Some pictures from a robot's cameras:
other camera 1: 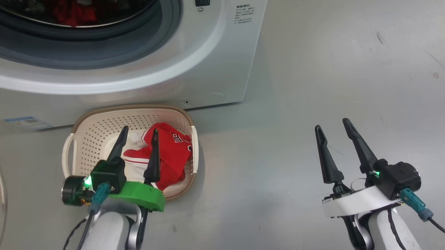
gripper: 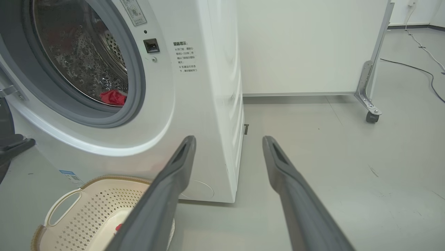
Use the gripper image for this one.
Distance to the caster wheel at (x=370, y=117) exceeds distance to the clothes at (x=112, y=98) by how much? 256 mm
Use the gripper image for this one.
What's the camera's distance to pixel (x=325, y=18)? 651 mm
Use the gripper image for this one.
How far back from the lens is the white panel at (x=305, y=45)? 719 mm
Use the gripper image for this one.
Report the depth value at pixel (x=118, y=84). 638 mm
